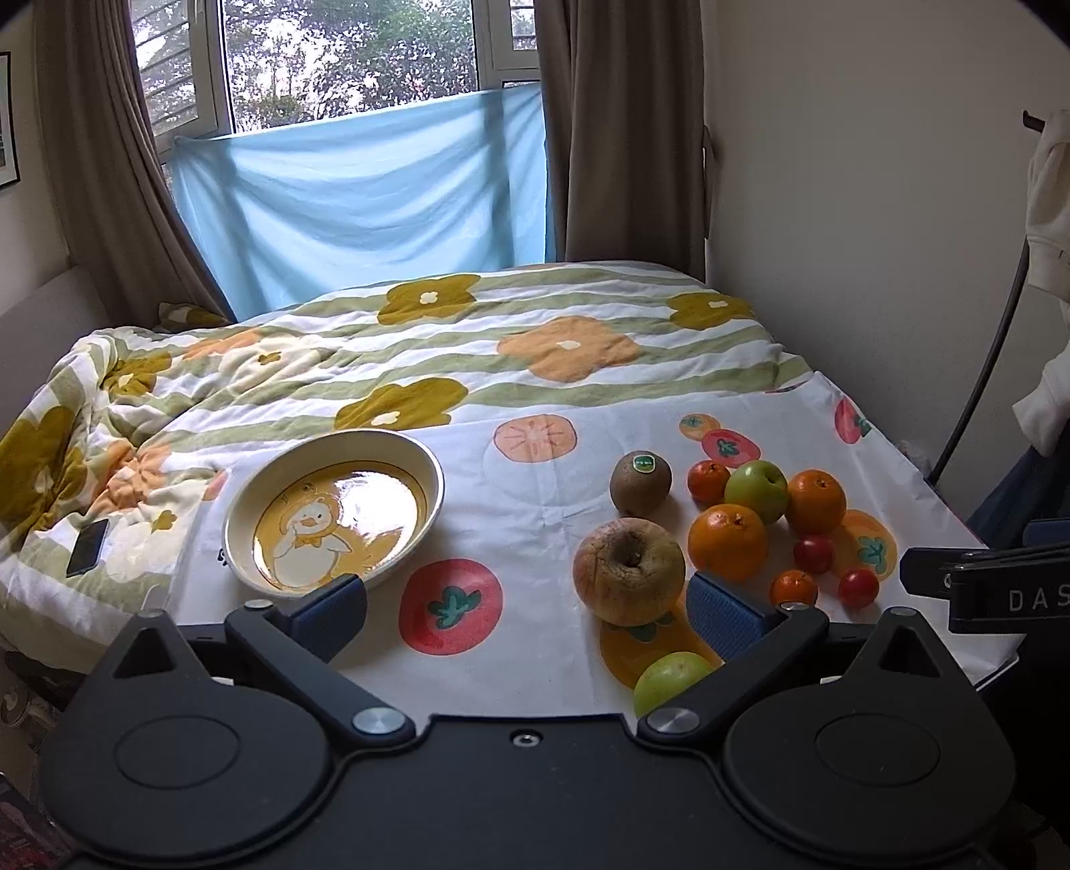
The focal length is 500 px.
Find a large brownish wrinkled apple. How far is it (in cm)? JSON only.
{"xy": [629, 569], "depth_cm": 29.5}
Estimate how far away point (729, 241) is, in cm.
132.0
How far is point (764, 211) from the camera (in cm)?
111.5
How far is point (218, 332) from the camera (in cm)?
119.7
